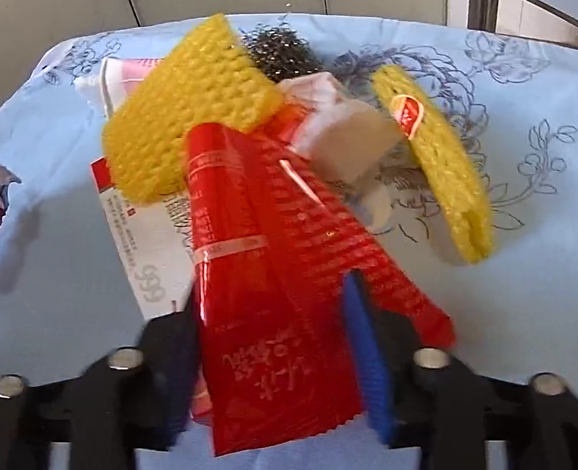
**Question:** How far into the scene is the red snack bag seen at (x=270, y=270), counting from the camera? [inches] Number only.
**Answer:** 4.2

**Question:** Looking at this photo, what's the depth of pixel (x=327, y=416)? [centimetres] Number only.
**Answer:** 11.3

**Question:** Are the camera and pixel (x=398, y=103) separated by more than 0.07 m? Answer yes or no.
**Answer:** yes

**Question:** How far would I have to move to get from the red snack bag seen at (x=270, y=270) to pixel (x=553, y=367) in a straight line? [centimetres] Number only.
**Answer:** 11.6

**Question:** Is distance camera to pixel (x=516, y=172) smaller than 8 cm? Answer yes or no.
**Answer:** no

